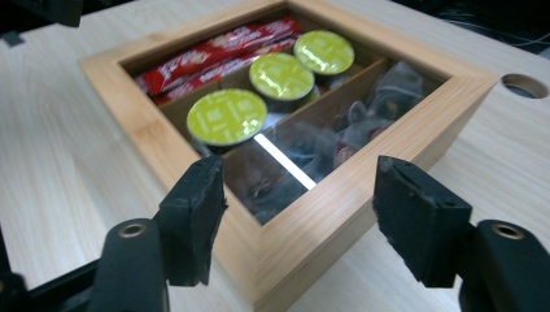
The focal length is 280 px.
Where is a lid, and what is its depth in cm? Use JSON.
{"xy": [227, 113], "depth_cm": 18.8}
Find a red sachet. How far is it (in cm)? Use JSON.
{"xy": [249, 37], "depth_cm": 25.5}
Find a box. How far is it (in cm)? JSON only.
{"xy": [275, 256], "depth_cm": 12.2}
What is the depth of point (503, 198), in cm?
24.1
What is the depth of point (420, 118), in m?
0.179
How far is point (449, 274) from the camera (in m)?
0.071
